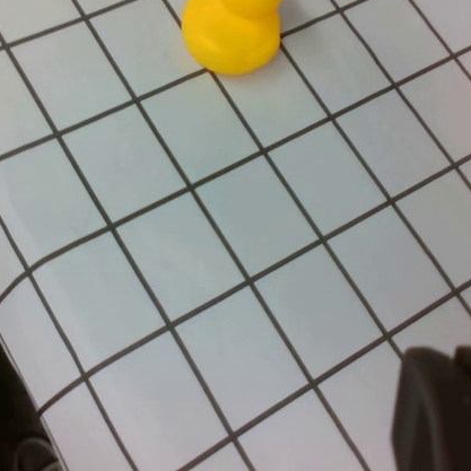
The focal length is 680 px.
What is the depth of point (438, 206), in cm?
30.4
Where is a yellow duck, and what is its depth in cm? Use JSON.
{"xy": [234, 15], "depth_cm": 30.6}
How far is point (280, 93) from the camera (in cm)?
31.9
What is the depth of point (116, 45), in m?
0.32
